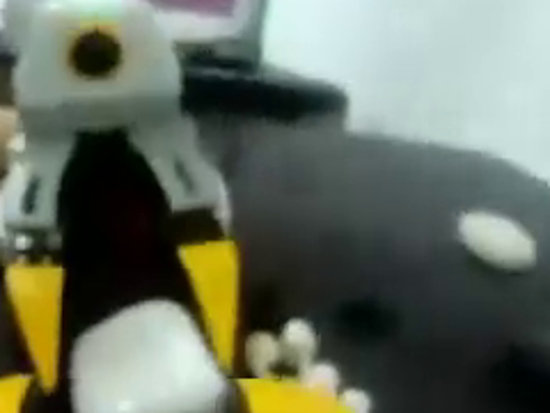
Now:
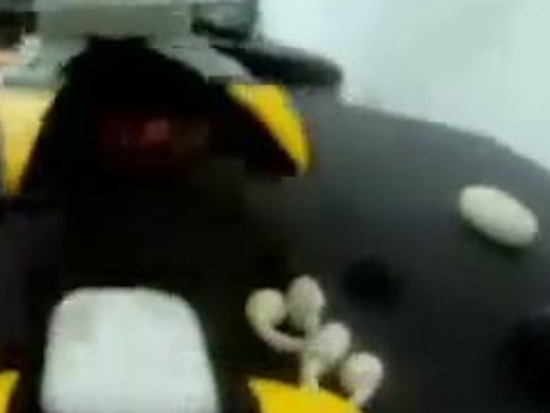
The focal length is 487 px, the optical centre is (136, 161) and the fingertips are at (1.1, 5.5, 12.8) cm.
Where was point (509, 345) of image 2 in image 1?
[502, 367]
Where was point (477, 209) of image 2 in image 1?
[476, 236]
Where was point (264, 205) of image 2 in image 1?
[262, 242]
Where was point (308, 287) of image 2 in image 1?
[299, 330]
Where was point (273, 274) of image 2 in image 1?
[268, 311]
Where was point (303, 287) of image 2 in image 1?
[295, 330]
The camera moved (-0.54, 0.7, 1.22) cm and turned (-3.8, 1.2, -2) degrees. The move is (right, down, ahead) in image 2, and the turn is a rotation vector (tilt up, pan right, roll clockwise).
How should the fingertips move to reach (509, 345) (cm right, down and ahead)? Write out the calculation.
Same point in image 1: (502, 367)
Lens distortion: too large to triangulate
Estimated depth ~ 15.1 cm
Right of the camera ~ 16.0 cm
Down from the camera ~ 7.9 cm
Offset = (right, down, depth) - fingertips = (16.0, 7.9, 15.1) - (1.1, 5.5, 12.8) = (14.9, 2.4, 2.3) cm
If I closed now, would that point be between the fingertips? no
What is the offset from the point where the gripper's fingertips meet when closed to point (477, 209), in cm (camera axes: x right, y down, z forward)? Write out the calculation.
Same point in image 1: (476, 236)
Lens distortion: too large to triangulate
Estimated depth ~ 25.7 cm
Right of the camera ~ 22.1 cm
Down from the camera ~ 3.2 cm
Offset = (right, down, depth) - fingertips = (22.1, 3.2, 25.7) - (1.1, 5.5, 12.8) = (21.0, -2.3, 12.9) cm
If I closed now, would that point be between the fingertips? no
